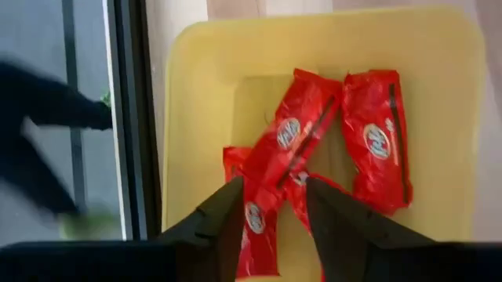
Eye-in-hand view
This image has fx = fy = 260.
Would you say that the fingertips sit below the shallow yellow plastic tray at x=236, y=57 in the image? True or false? true
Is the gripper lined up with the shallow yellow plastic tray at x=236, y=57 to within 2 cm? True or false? false
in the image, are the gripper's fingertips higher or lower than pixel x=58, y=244 higher
